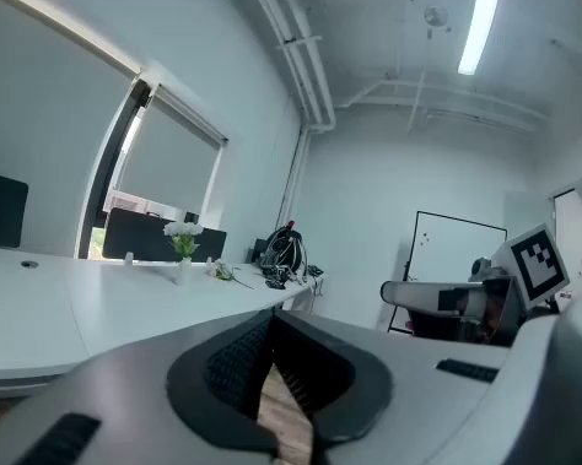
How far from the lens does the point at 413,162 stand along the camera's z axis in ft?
7.367

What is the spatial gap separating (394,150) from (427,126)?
72.1 cm

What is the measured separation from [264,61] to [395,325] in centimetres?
305.5

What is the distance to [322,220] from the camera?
2.476 metres

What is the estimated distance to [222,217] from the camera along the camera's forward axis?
1.344 m

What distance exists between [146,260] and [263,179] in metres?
1.304

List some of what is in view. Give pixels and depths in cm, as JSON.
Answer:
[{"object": "vase", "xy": [182, 265], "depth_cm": 70.1}]

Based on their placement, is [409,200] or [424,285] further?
[409,200]

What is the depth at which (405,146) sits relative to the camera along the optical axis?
228.9 centimetres

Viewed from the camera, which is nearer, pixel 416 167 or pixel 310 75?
pixel 310 75

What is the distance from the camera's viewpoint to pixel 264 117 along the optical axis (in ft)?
5.092

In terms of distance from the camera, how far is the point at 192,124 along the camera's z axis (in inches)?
42.10

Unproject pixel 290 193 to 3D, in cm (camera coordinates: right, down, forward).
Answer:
(-0.4, -50.4, 234.5)

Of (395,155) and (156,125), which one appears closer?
(156,125)

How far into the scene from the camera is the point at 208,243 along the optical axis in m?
1.146

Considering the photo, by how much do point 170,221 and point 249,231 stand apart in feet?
3.058

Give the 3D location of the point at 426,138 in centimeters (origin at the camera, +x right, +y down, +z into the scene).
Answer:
(199.4, -132.2, 221.8)

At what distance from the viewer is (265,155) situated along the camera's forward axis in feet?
5.670
